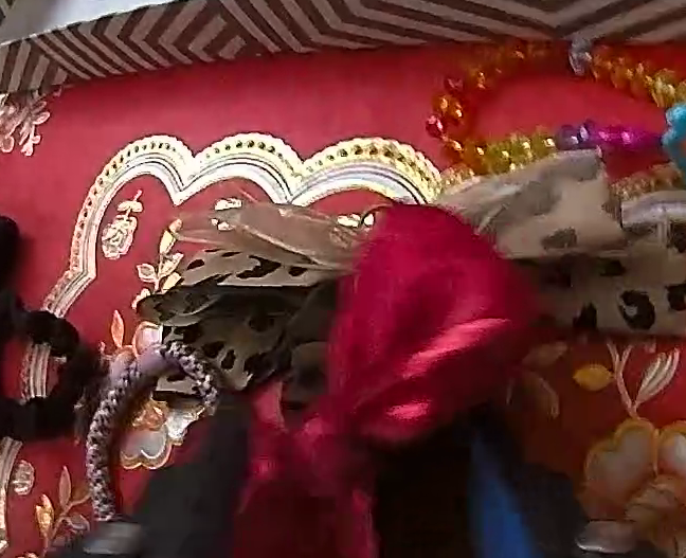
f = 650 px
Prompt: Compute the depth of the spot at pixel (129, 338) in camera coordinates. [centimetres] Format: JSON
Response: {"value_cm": 20.4}

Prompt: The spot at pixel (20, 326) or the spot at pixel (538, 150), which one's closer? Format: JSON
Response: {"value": "spot at pixel (538, 150)"}

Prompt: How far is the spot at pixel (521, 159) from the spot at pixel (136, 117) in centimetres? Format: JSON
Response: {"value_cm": 15.6}

